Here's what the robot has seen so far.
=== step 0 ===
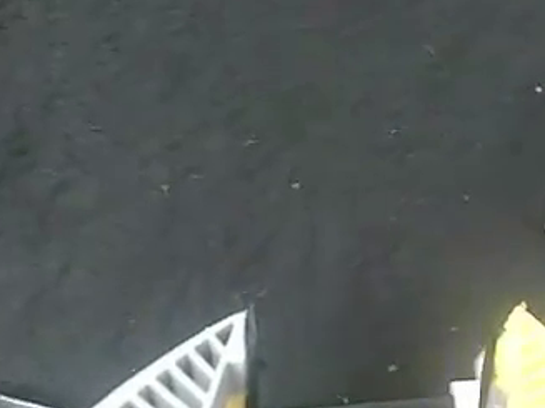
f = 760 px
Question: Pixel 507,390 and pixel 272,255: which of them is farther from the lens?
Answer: pixel 272,255

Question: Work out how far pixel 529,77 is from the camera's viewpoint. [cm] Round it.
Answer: 24 centimetres

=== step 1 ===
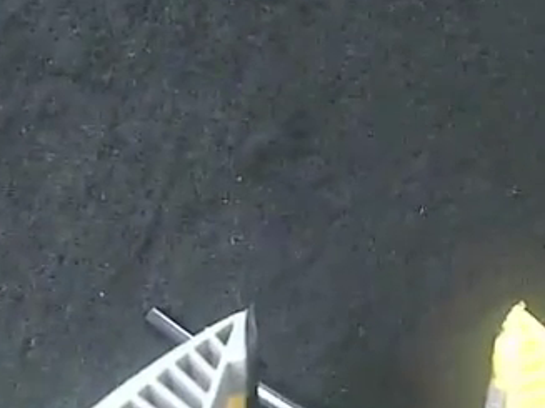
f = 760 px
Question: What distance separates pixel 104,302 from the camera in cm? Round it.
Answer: 20 centimetres

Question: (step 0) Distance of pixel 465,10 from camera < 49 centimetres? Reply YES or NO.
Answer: YES

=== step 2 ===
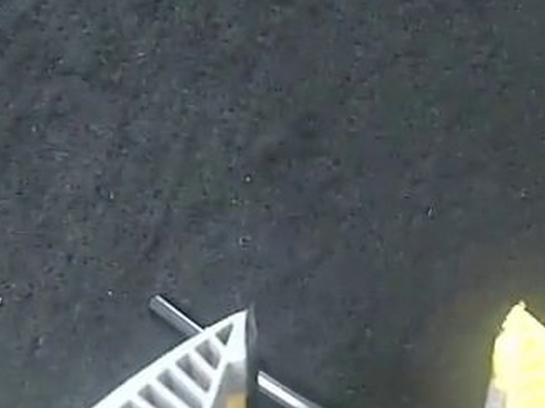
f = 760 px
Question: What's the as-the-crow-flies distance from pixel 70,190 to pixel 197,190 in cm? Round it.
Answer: 3 centimetres

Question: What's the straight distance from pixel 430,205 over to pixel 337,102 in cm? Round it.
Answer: 4 centimetres

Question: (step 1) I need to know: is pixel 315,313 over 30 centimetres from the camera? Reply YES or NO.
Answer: NO

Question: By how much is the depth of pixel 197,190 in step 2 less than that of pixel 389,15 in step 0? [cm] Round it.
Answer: 4 centimetres

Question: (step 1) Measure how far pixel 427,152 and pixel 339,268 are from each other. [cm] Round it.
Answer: 5 centimetres

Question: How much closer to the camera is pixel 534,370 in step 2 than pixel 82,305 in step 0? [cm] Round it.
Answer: 10 centimetres

